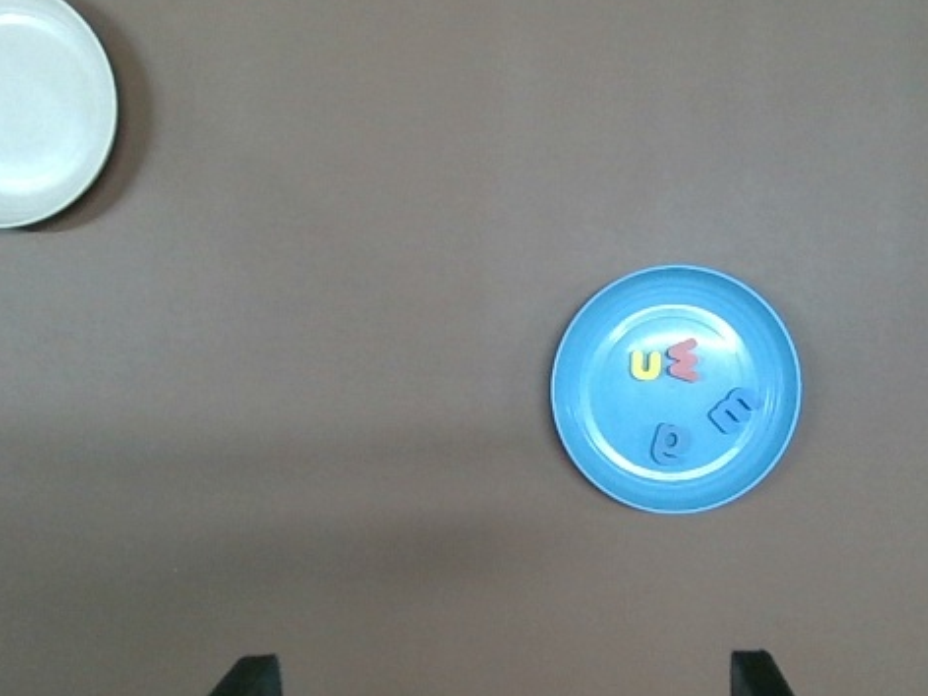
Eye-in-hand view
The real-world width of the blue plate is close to 198 millimeters.
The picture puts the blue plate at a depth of 619 millimeters.
